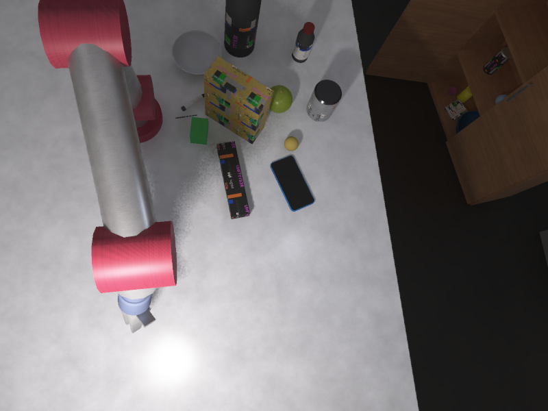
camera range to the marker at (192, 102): 120 centimetres
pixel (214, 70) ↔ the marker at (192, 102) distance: 21 centimetres
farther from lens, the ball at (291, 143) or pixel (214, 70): the ball at (291, 143)
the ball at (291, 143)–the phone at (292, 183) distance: 11 centimetres
